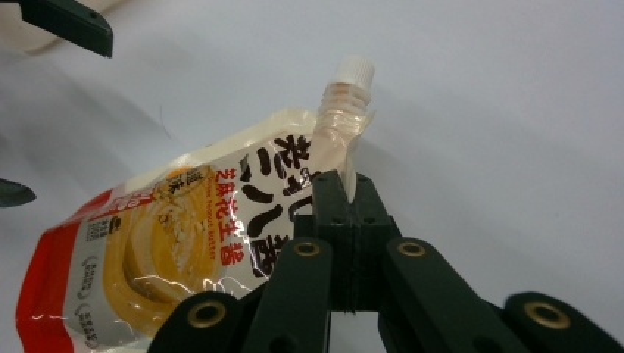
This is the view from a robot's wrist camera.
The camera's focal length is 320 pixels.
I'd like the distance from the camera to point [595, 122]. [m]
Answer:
0.161 m.
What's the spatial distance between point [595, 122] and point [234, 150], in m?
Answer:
Around 0.178 m, point to point.
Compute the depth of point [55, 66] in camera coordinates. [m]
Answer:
Approximately 0.221 m.
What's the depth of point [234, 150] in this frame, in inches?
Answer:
Roughly 4.9 in from the viewpoint.
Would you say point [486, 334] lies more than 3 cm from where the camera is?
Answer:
yes
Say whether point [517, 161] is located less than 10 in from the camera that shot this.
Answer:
yes
